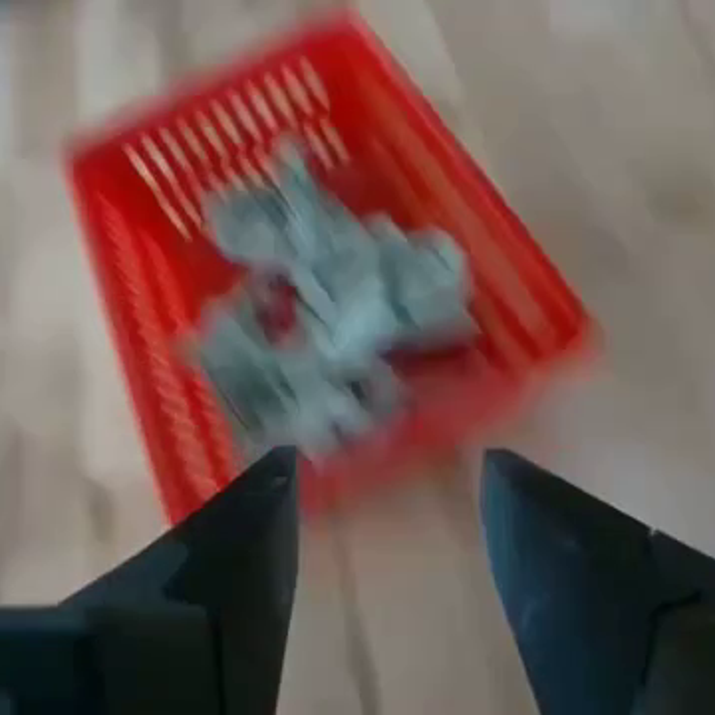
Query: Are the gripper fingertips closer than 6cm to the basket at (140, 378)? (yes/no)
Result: No.
